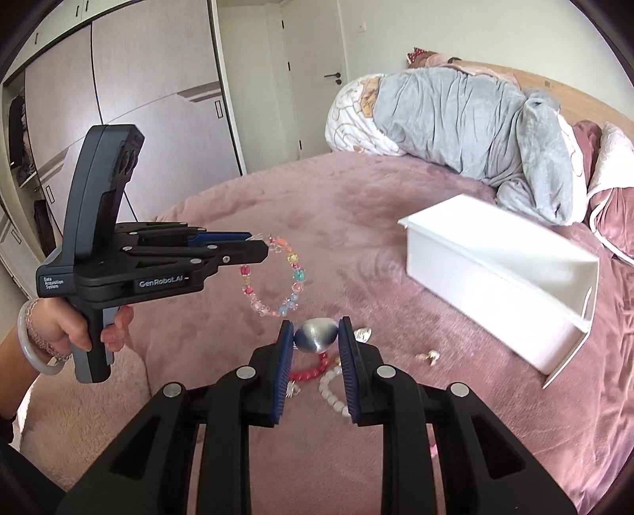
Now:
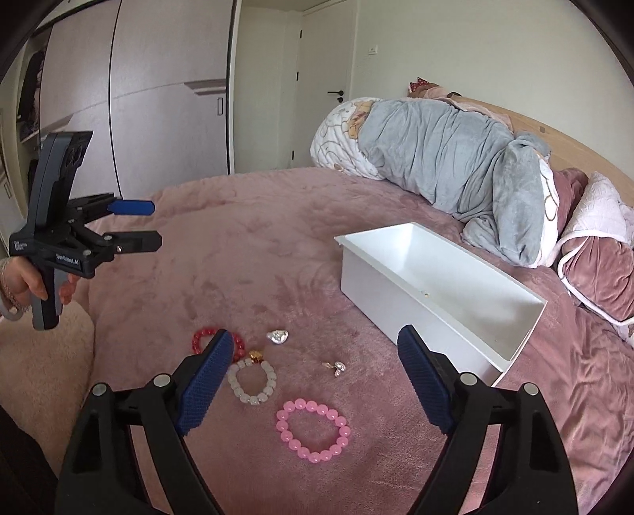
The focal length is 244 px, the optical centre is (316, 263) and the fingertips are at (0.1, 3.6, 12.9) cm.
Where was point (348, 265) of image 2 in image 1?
[417, 248]
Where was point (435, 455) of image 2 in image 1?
[534, 422]
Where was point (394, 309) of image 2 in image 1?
[472, 286]
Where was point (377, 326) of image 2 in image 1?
[453, 305]
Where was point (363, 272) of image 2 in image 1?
[437, 253]
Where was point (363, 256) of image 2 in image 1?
[436, 237]
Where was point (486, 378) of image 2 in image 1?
[569, 342]
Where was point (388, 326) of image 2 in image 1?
[465, 303]
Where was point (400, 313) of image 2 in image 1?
[483, 290]
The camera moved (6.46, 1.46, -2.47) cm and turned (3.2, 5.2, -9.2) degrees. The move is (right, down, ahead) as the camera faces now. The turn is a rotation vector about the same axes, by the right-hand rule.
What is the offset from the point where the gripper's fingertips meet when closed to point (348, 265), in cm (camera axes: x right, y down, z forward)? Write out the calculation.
Same point in image 1: (417, 248)
Lens distortion: too large to triangulate
Depth by eye ≈ 36.2 cm
Right of the camera = (x - centre x) * depth / focal length = (348 - 316) * 36.2 / 244 = 4.7 cm
Down from the camera = (y - centre y) * depth / focal length = (265 - 263) * 36.2 / 244 = 0.3 cm
From the fingertips = (right, down, depth) - fingertips = (4.7, 0.3, 36.2) - (0.1, 3.6, 12.9) = (4.6, -3.3, 23.3) cm
Between the fingers? no
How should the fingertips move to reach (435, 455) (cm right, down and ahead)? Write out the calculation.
Same point in image 1: (534, 422)
Lens distortion: too large to triangulate
Depth by eye ≈ 16.5 cm
Right of the camera ≈ 11.9 cm
Down from the camera ≈ 19.2 cm
From the fingertips = (right, down, depth) - fingertips = (11.9, 19.2, 16.5) - (0.1, 3.6, 12.9) = (11.8, 15.6, 3.6) cm
Between the fingers? no
